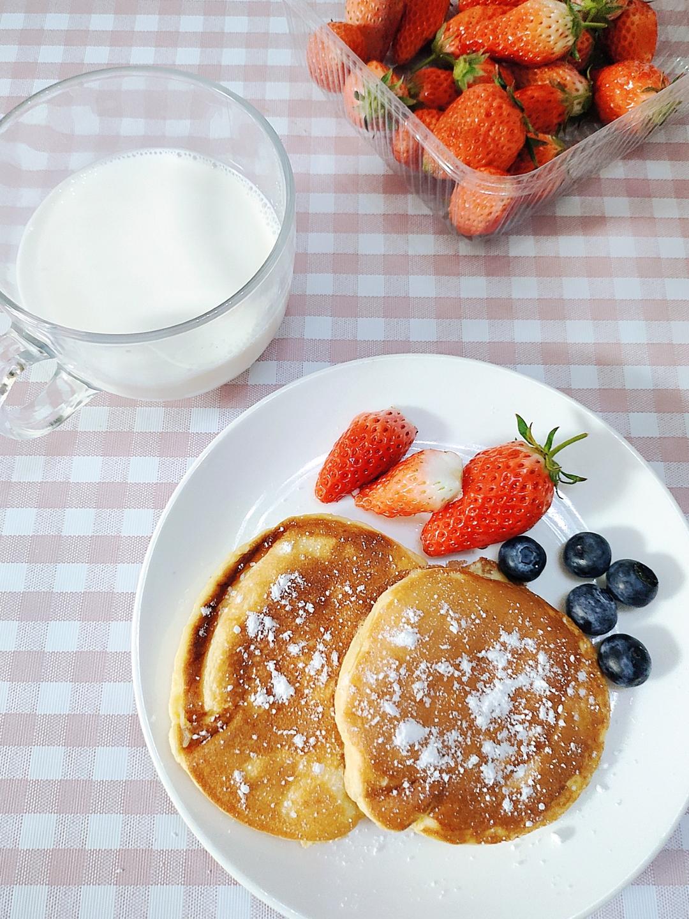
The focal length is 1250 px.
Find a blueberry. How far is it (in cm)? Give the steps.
Pixel: (592, 608)
Endpoints: (571, 590), (613, 628)
Span in pixels = sqrt((613 - 571)^2 + (628 - 590)^2) = 57 px
Actual span ≈ 1.7 cm
Depth = focal length * actual span / span in pixels = 1250 * 1.7 / 57 = 37.3 cm
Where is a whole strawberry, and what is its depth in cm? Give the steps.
Pixel: (500, 494)
Endpoints: (427, 553), (584, 433)
Span in pixels = sqrt((584 - 427)^2 + (553 - 433)^2) = 198 px
Actual span ≈ 6.1 cm
Depth = focal length * actual span / span in pixels = 1250 * 6.1 / 198 = 38.5 cm
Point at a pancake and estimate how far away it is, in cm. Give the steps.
Pixel: (277, 672)
Endpoints: (244, 820), (318, 515)
Span in pixels = sqrt((318 - 244)^2 + (820 - 515)^2) = 314 px
Actual span ≈ 9.4 cm
Depth = focal length * actual span / span in pixels = 1250 * 9.4 / 314 = 37.4 cm
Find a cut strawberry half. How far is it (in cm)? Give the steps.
Pixel: (414, 485)
Endpoints: (357, 506), (462, 467)
Span in pixels = sqrt((462 - 357)^2 + (506 - 467)^2) = 112 px
Actual span ≈ 3.5 cm
Depth = focal length * actual span / span in pixels = 1250 * 3.5 / 112 = 39.1 cm
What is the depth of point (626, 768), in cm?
37.8
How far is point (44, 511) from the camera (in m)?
0.417
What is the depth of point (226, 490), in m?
0.400
